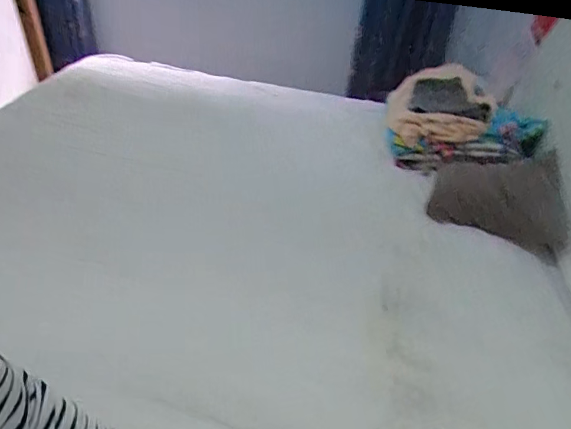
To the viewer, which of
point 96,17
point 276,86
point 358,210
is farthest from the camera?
point 96,17

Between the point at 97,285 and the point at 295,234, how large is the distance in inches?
34.34

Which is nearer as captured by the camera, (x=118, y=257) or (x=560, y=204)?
(x=560, y=204)

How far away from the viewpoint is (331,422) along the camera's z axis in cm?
82.6

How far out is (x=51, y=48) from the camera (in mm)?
2269

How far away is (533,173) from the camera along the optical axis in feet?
3.90

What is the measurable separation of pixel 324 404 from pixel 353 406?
0.188 feet

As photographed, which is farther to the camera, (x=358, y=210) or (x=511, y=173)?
(x=358, y=210)

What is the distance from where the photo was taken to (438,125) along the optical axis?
124.5 centimetres

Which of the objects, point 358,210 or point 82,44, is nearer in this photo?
point 358,210

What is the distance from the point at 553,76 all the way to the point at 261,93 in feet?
2.93

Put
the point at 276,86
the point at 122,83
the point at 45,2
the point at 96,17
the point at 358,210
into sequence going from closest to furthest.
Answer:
1. the point at 358,210
2. the point at 276,86
3. the point at 122,83
4. the point at 96,17
5. the point at 45,2

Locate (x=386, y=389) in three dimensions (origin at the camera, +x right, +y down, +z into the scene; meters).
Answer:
(0.202, 0.351, 0.857)

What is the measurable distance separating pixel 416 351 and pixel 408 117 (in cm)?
66.3

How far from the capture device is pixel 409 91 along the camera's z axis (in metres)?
1.37

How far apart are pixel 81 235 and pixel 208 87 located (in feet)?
2.46

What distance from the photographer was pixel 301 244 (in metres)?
1.53

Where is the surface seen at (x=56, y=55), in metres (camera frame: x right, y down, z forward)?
(-1.204, -0.832, 2.244)

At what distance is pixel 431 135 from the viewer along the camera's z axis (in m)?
1.27

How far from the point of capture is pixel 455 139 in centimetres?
126.0

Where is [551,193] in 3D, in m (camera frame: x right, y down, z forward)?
(0.718, -0.057, 1.154)

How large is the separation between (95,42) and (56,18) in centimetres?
32.8

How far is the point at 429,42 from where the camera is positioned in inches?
84.15
